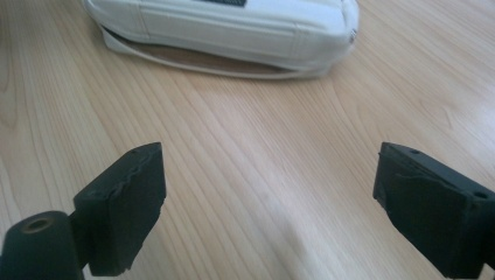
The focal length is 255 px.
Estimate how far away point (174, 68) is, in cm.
21.9
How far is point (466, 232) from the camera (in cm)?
6.1
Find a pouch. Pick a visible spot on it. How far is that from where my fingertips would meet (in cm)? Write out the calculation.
Where the fingertips would meet: at (266, 154), depth ~ 11.2 cm
Pouch: at (233, 27), depth ~ 18.2 cm
Ahead = object depth - fingertip depth = 18.2 - 11.2 = 7.0 cm
Right of the fingertips ~ -1.8 cm
Down from the fingertips ~ -8.7 cm
Distance = sqrt(ahead**2 + right**2 + down**2) = sqrt(7.0**2 + (-1.8)**2 + (-8.7)**2) = 11.3 cm
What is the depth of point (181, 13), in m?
0.182
